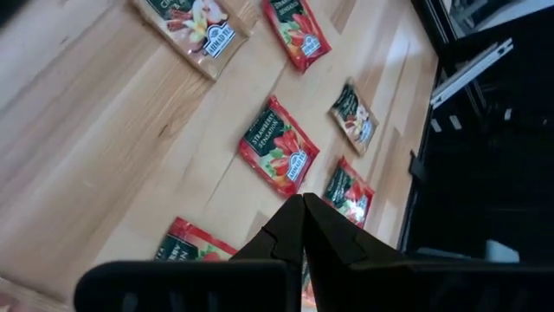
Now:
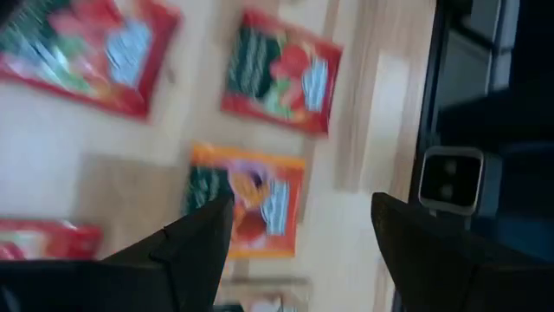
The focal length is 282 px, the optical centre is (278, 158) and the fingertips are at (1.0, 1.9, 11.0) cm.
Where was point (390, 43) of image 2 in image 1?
[391, 196]
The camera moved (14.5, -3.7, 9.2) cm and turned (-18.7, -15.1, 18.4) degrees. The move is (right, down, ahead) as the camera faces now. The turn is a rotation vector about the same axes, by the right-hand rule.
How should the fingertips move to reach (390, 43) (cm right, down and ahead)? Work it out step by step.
In image 1: (391, 196)
Lens distortion: small
With the camera's turn undone = (391, 196) rotated by (18.7, 15.1, -18.4) degrees = (487, 43)
Shift in x = 487 − 390 = 97 px
Pixels from centre = 487 − 278 = 209 px
Depth = (focal length × move right − pixels from centre × move ahead) / shift = (282 × 14.5 − 209 × 9.2) / 97 = (4089 − 1922.8) / 97 = 2166.2 / 97 = 22.3 cm
Right of the camera = (x − centre x) × depth / focal length = (390 − 278) × 22.3 / 282 = 8.9 cm
Down from the camera = (y − centre y) × depth / focal length = (43 − 158) × 22.3 / 282 = -9.1 cm
Offset = (right, down, depth) − fingertips = (8.9, -9.1, 22.3) − (1.0, 1.9, 11.0) = (7.9, -11.0, 11.3) cm
Would the fingertips close on that exact spot? no
